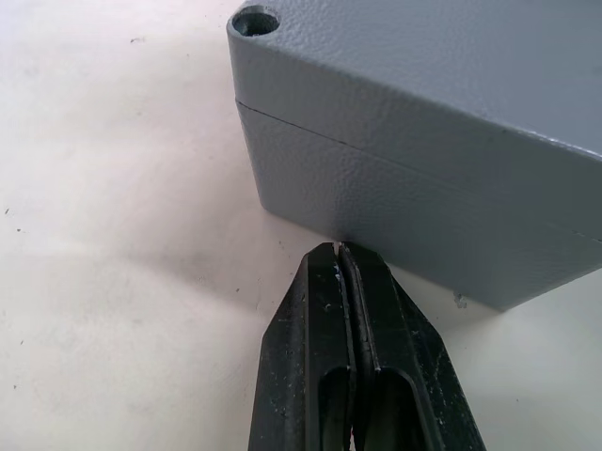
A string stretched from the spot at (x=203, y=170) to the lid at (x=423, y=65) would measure 73 mm.
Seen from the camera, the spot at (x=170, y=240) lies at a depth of 99 mm.
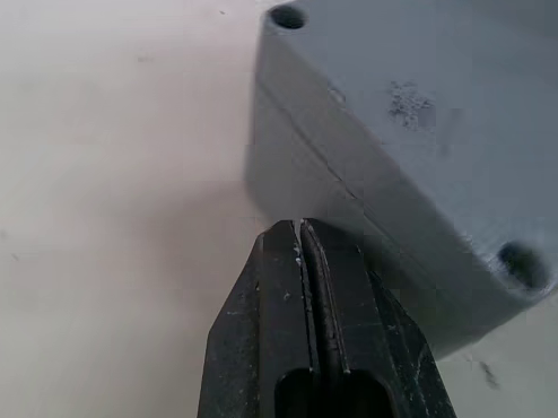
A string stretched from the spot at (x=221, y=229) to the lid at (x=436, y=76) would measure 63 mm.
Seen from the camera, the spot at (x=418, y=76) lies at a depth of 83 mm.
